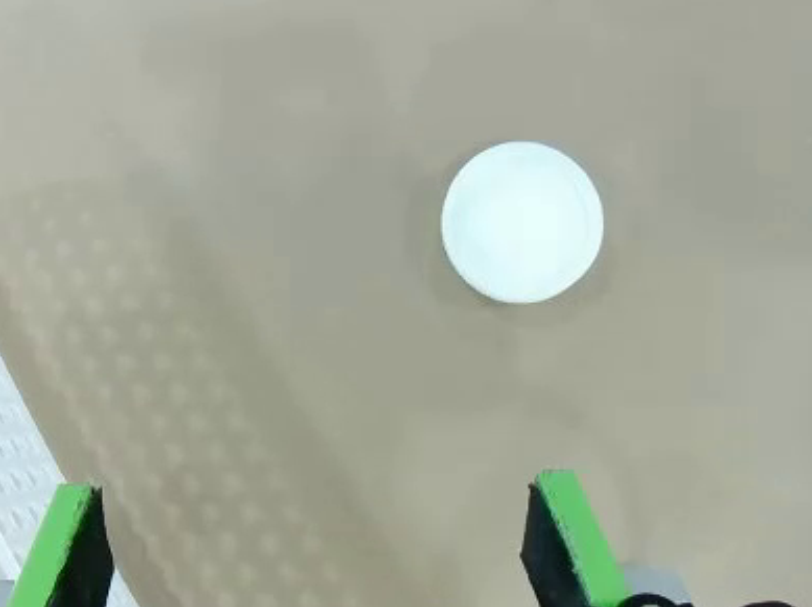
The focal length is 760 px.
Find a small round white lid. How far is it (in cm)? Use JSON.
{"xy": [520, 222], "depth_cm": 24.0}
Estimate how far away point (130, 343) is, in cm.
25.8
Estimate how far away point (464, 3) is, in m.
0.26
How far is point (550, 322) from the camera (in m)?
0.25
